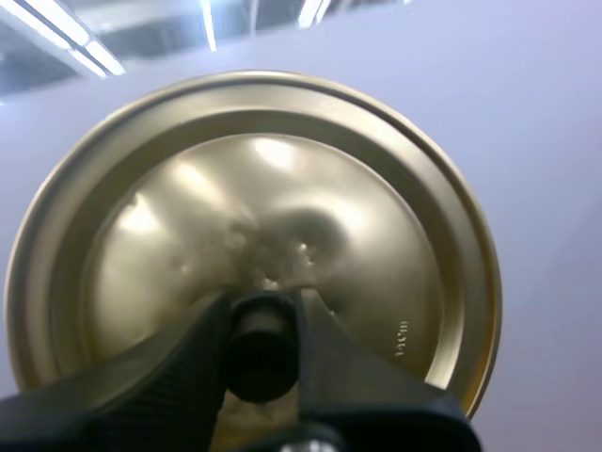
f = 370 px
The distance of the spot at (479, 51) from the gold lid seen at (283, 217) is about 39.9 cm.
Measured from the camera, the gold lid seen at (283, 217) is 14.0 cm away.
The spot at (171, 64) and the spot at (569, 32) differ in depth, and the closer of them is the spot at (171, 64).
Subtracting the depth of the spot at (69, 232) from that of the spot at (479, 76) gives 28.8 cm.
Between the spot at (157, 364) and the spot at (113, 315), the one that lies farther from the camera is the spot at (113, 315).
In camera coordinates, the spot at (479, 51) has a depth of 41.8 cm.
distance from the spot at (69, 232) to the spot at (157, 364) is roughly 8.7 cm
